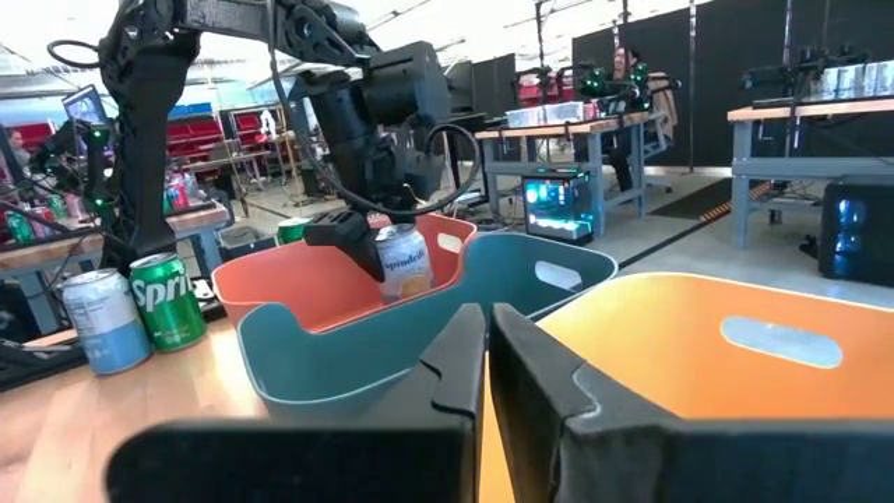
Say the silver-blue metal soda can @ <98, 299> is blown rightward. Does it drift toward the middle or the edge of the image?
the middle
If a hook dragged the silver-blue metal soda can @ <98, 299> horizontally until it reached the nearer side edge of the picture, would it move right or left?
left
